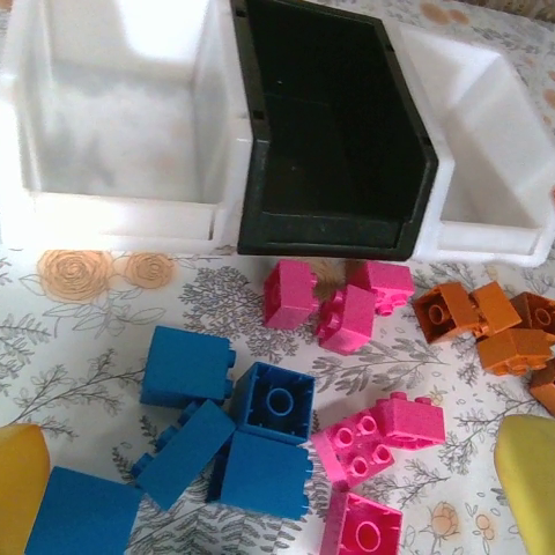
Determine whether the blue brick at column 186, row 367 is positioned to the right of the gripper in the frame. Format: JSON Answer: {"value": false}
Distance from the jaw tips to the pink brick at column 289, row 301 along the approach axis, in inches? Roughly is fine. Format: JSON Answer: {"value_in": 6}
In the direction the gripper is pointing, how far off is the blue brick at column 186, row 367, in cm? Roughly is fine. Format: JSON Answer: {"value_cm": 11}
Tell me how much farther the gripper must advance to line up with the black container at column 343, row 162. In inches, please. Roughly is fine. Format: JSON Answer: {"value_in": 12}
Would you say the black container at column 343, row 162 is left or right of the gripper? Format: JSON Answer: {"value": "right"}
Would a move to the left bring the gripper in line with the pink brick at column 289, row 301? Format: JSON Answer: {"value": false}
